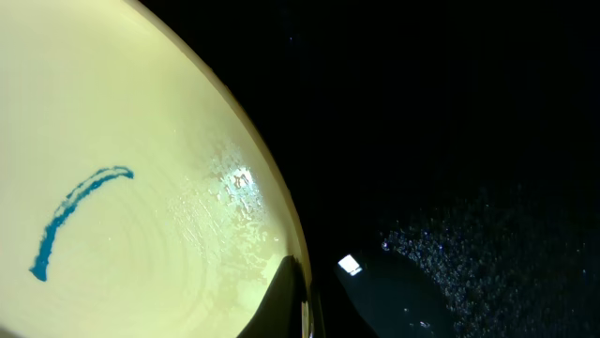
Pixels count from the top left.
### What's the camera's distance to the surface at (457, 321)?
It's about 3.8 in away.

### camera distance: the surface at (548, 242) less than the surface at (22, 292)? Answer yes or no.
yes

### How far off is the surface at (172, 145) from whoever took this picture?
3.6 in.

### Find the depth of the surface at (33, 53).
3.6 in from the camera.

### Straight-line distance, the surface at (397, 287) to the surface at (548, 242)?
Best guess: 1.7 in.

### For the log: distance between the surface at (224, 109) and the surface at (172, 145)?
About 0.8 in, straight-line.

